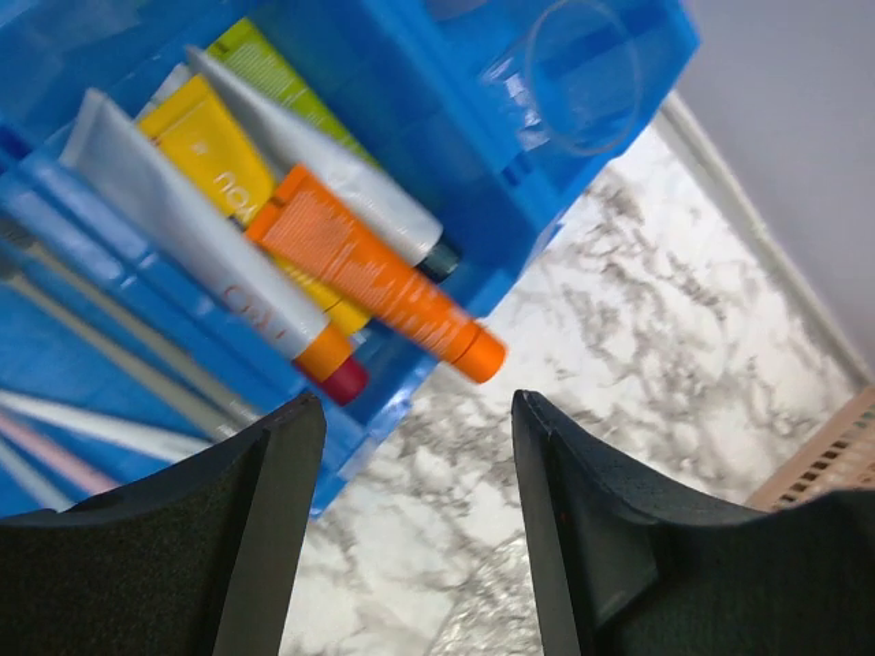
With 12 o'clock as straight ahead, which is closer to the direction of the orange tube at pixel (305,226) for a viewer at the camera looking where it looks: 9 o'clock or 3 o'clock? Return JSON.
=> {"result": "9 o'clock"}
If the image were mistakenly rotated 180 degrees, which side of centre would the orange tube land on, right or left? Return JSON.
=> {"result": "right"}
